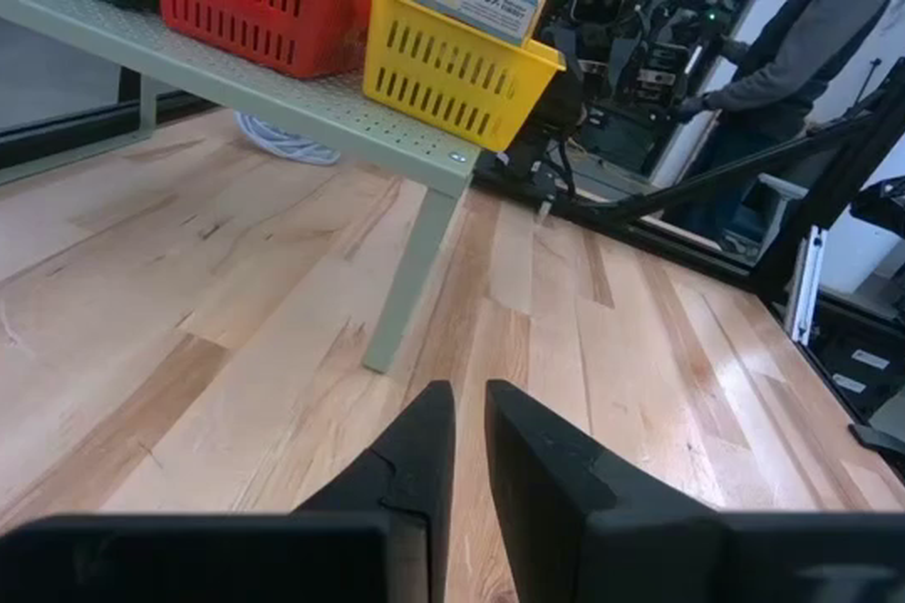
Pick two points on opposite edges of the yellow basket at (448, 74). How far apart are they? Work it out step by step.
Real size: about 9.7 cm
Opposite edges: (368, 49), (536, 102)
Size in the image = sqrt((536 - 368)^2 + (102 - 49)^2) = 176 px
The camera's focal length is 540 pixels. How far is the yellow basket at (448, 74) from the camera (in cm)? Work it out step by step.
Depth = focal length * real size / size in the image = 540 * 9.7 / 176 = 29.8 cm
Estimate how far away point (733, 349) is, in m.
0.542
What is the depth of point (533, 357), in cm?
40.8
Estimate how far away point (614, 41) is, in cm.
48.6
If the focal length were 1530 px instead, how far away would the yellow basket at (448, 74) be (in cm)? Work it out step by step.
Depth = focal length * real size / size in the image = 1530 * 9.7 / 176 = 84.3 cm
